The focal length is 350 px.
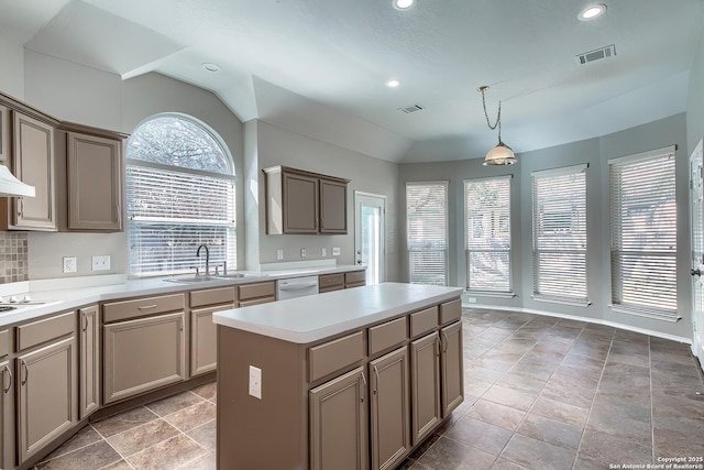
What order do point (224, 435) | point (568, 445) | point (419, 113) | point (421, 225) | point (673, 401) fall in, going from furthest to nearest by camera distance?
point (421, 225) > point (419, 113) > point (673, 401) > point (568, 445) > point (224, 435)

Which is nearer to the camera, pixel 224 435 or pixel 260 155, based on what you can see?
pixel 224 435

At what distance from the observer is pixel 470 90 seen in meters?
4.17

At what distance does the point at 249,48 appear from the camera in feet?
10.6

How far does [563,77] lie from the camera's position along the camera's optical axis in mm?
3865

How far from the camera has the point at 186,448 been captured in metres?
2.25

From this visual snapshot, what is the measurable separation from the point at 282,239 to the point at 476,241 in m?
3.69

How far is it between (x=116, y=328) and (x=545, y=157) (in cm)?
619

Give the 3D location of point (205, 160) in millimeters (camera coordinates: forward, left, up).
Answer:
(4098, 1716, 874)

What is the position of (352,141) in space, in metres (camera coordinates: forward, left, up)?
(5.59, -0.01, 1.49)

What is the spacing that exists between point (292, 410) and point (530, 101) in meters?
4.68

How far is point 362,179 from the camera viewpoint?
6000mm

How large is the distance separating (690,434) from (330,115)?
15.3ft

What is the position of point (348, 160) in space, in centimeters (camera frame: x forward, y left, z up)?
(572, 6, 122)

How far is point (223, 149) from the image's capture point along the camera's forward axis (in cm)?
431

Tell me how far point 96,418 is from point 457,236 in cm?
571

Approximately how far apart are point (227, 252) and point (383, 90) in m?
2.71

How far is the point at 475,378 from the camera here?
10.9 feet

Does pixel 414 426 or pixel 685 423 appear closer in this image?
pixel 414 426

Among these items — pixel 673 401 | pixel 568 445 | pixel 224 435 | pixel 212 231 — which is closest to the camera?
pixel 224 435

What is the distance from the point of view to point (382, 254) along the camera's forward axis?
6.45 m

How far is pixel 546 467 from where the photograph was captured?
6.70ft

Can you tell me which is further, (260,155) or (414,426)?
(260,155)
